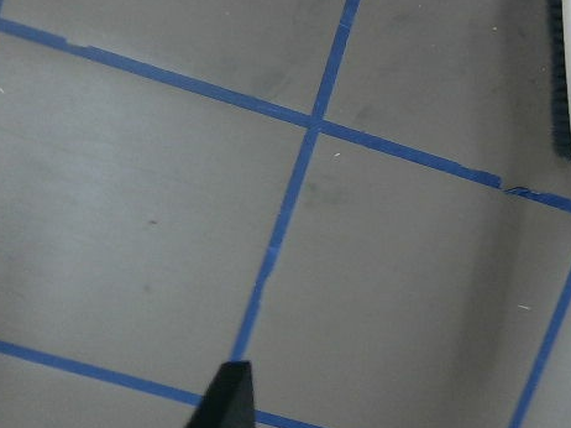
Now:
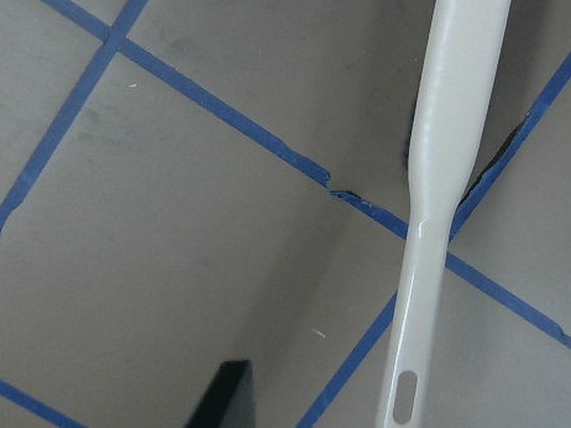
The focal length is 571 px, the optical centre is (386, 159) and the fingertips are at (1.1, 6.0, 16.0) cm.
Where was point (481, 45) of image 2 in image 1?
out of view
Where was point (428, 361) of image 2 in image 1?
out of view
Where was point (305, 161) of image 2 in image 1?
[480, 173]
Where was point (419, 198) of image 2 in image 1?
out of view
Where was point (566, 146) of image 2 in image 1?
out of view
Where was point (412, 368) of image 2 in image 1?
out of view
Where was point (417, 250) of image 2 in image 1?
out of view
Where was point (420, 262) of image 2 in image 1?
out of view
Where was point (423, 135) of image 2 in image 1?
out of view
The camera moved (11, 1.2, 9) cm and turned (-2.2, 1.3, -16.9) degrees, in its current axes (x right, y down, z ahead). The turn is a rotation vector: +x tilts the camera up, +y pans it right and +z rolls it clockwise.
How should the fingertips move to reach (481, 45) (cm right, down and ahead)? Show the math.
Same point in image 1: out of view, so can't triangulate
Depth by eye: about 30.2 cm
Right of the camera = (x - centre x) * depth / focal length = (481 - 386) * 30.2 / 571 = 5.0 cm
Down from the camera = (y - centre y) * depth / focal length = (45 - 159) * 30.2 / 571 = -6.0 cm
From the fingertips = (right, down, depth) - fingertips = (5.0, -6.0, 30.2) - (1.1, 6.0, 16.0) = (3.9, -12.0, 14.2) cm
Would the fingertips close on that exact spot? no
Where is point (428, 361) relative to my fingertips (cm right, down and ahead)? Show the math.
Same point in image 1: out of view, so can't triangulate
Depth by eye: about 30.3 cm
Right of the camera = (x - centre x) * depth / focal length = (428 - 386) * 30.3 / 571 = 2.2 cm
Down from the camera = (y - centre y) * depth / focal length = (361 - 159) * 30.3 / 571 = 10.7 cm
From the fingertips = (right, down, depth) - fingertips = (2.2, 10.7, 30.3) - (1.1, 6.0, 16.0) = (1.1, 4.7, 14.3) cm
Would the fingertips close on that exact spot? no
